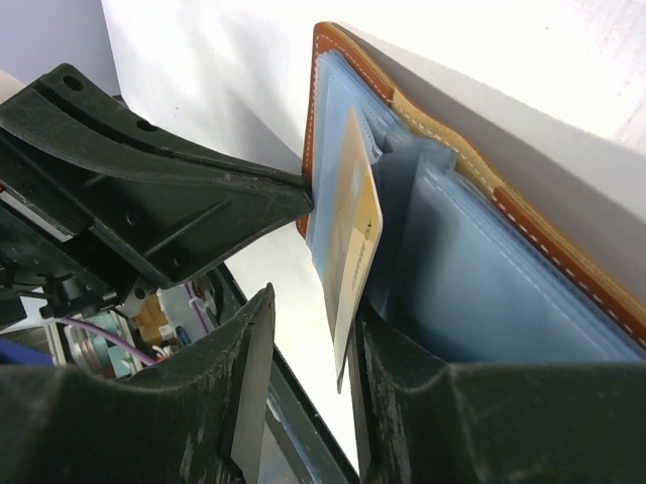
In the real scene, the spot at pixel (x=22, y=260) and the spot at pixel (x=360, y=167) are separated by 17.4 cm, point to point.
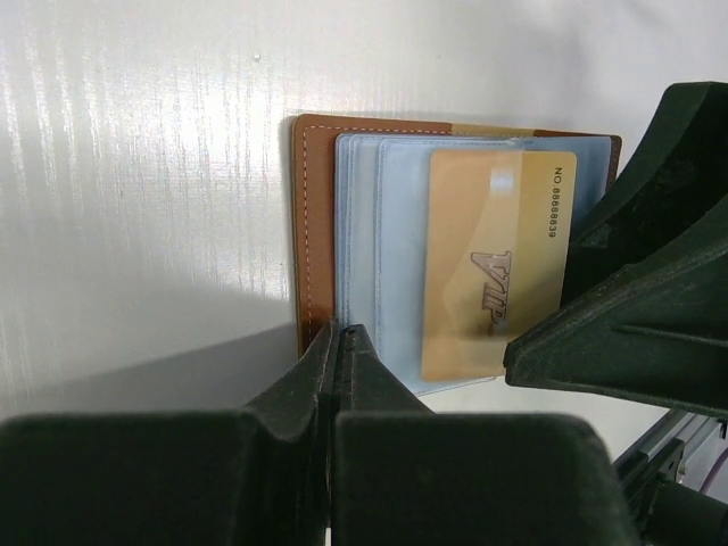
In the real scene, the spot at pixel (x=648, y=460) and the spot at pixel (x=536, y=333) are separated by 38.2 cm, point to point.
